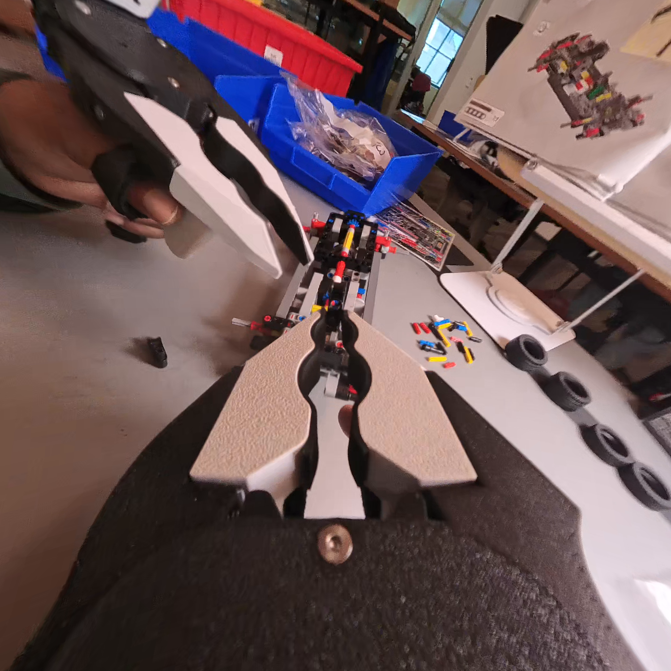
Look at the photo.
Guess how far point (1, 141) is from the lens. Answer in a sentence.
Answer: Point (1, 141) has a depth from the camera of 163 mm.
Which is the more faraway one, point (274, 450) or point (129, 448)? Answer in a sentence.
Answer: Of point (274, 450) and point (129, 448), the more remote from the camera is point (129, 448).
If you measured straight from point (274, 450) to point (129, 448) with a ruler, what would you get? Answer in a sentence.
Answer: The segment joining point (274, 450) and point (129, 448) has a length of 140 mm.
Point (328, 305) from point (1, 141), distance? Answer in a sentence.
Answer: In the real scene, point (328, 305) and point (1, 141) are separated by 211 mm, point to point.
how much farther is point (87, 86) compared to point (370, 423)
Answer in a sentence.
Answer: Point (87, 86) is farther from the camera than point (370, 423) by 46 mm.
the camera and point (537, 80) less than 700 mm apart?
Answer: Yes.
How distant is point (370, 423) from point (537, 80)? Answer in a sentence.
Answer: The distance separating point (537, 80) and point (370, 423) is roughly 509 mm.
